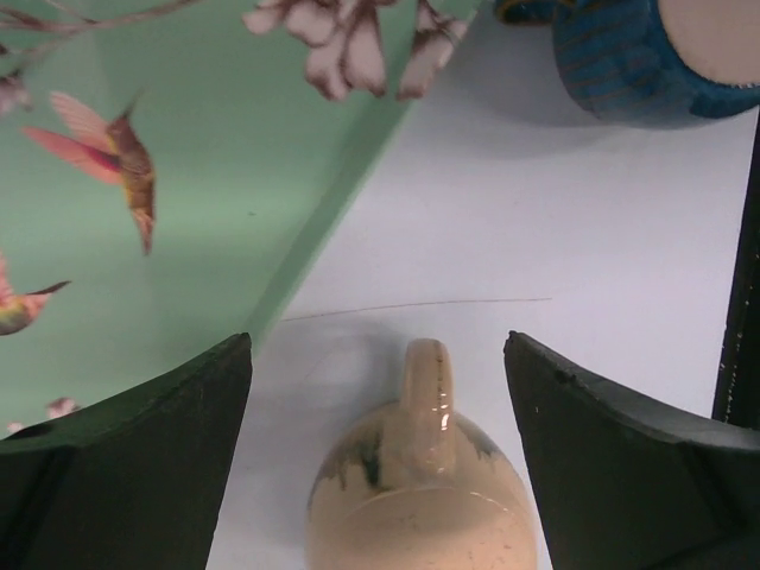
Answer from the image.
Is the strip of image to the left of the green tray near (263, 154) narrower than the strip to its right? Answer: Yes
Say someone nudges the green tray near (263, 154) straight toward the middle of the picture. Would it slide right or left? Answer: Right
